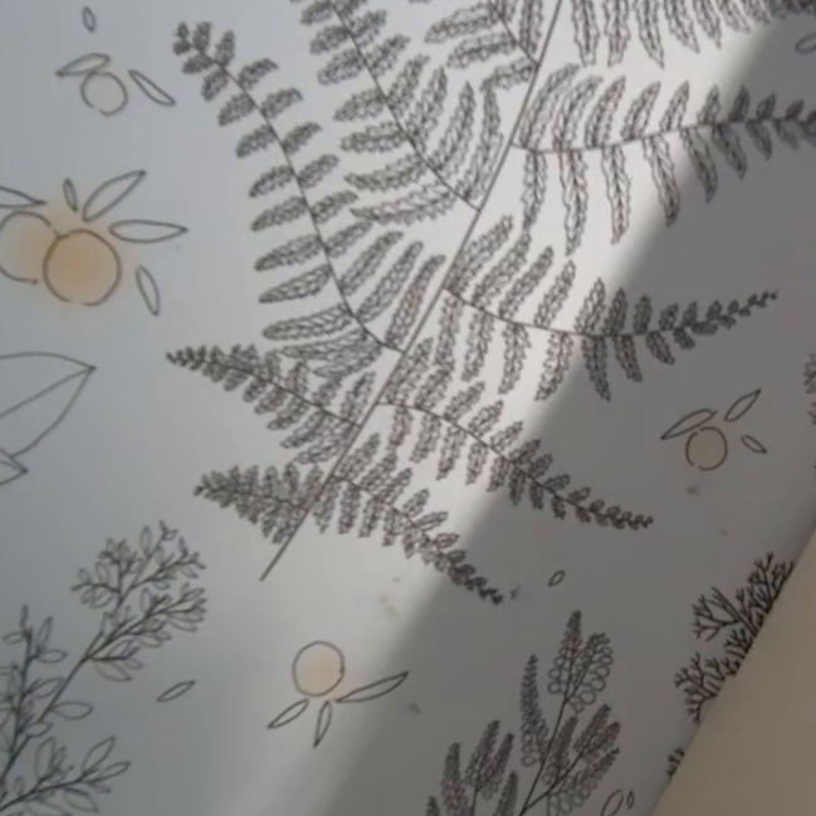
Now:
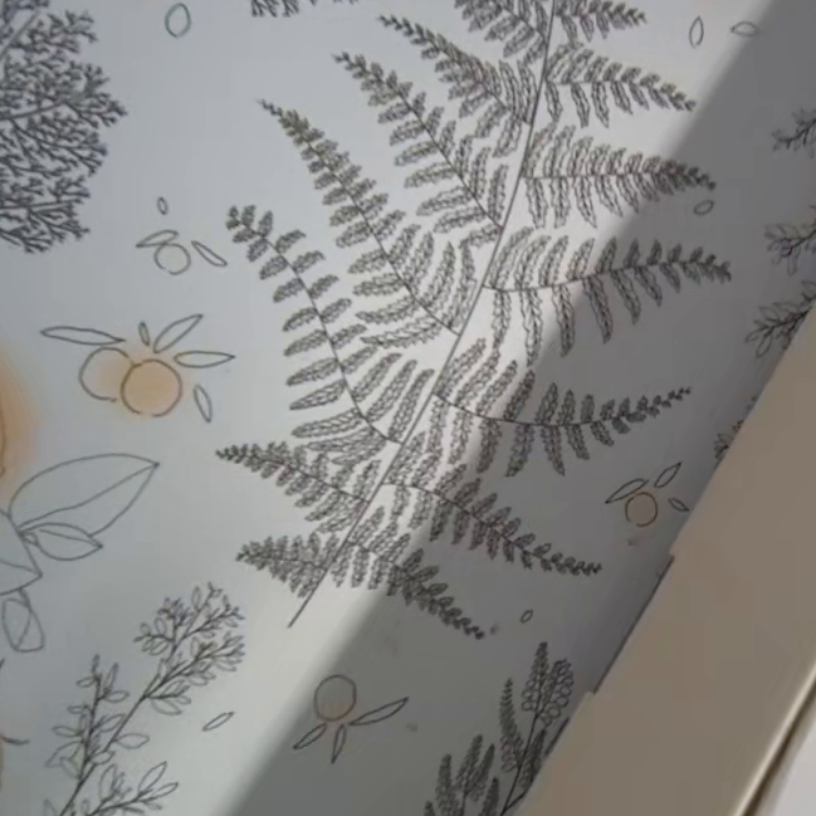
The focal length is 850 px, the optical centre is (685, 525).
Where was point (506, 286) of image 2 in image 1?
[541, 145]
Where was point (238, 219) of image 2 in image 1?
[189, 41]
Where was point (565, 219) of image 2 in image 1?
[622, 54]
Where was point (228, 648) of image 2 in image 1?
[186, 603]
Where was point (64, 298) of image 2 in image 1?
out of view
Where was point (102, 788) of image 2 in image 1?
[39, 765]
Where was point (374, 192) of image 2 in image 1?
[368, 9]
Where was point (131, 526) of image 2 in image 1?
[62, 446]
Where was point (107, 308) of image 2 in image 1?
[22, 159]
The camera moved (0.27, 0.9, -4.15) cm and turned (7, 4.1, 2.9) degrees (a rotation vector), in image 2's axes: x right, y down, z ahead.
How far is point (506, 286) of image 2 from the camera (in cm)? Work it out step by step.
Match in image 1: (541, 145)
Lens distortion: small, but non-square pixels can throw off triangulation
Depth ~ 18.6 cm
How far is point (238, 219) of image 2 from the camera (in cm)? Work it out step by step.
Match in image 1: (189, 41)
Lens distortion: small, but non-square pixels can throw off triangulation
Depth ~ 17.2 cm
